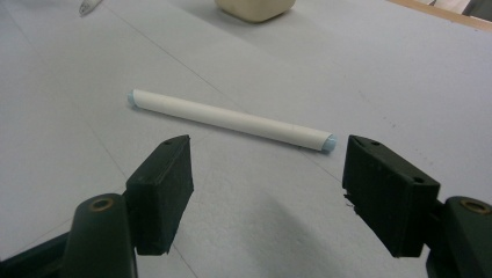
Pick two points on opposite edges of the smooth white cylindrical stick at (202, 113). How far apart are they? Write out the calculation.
Actual span ≈ 14.6 cm
Endpoints: (129, 97), (335, 144)
Apparent span = √((335 − 129)² + (144 − 97)²) = 211 px
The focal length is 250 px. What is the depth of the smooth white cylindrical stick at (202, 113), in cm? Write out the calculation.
Distance from the camera = focal length × actual span / apparent span = 250 × 14.6 / 211 = 17.3 cm
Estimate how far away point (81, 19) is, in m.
0.281
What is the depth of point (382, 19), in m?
0.304
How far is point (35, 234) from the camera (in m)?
0.126
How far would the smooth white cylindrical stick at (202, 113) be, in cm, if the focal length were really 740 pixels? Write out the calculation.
Distance from the camera = focal length × actual span / apparent span = 740 × 14.6 / 211 = 51.2 cm
